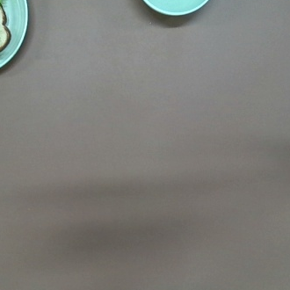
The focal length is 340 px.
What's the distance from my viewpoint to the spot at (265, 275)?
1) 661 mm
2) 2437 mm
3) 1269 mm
1) 661 mm

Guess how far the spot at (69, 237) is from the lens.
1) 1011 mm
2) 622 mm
2) 622 mm

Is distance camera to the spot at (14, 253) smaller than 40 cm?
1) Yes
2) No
2) No

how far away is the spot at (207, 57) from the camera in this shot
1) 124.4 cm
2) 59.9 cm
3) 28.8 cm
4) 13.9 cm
2) 59.9 cm

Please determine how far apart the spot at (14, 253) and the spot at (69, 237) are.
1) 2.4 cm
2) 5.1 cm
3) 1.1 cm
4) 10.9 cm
4) 10.9 cm

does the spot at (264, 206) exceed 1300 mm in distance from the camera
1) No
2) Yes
1) No

